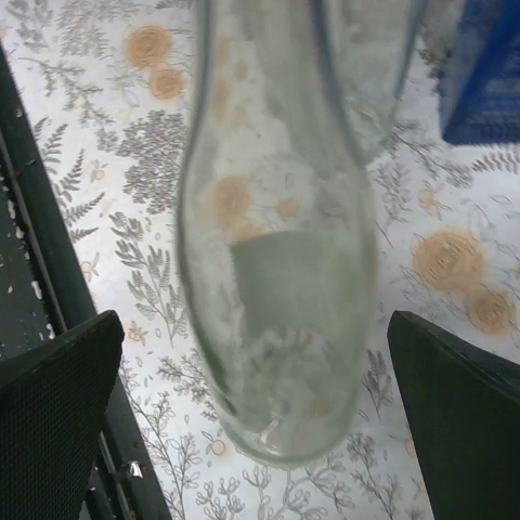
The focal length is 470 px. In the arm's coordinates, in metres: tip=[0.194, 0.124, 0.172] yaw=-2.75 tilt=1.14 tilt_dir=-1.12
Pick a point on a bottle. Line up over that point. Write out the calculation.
Bottle: at (278, 351)
Going straight down, the gripper lands at: (291, 356)
Gap right in the image ≈ -0.008 m
Gap up in the image ≈ 0.003 m
Image right, in the arm's axes = (cos(yaw), sin(yaw)) = (cos(-2.75), sin(-2.75)) = (-0.924, -0.382)
Image up, in the arm's axes = (-sin(yaw), cos(yaw)) = (0.382, -0.924)
Move = gap right × image right + gap up × image up = -0.008 × (-0.924, -0.382) + 0.003 × (0.382, -0.924) = (0.009, 0.000) m
Target = tip + move = (0.194, 0.124) + (0.009, 0.000) = (0.203, 0.124) m
Length of the move = √(0.009² + 0.000²) = 0.009 m
Lined up already (within 0.02 m)? 0.009 < 0.02, so yes
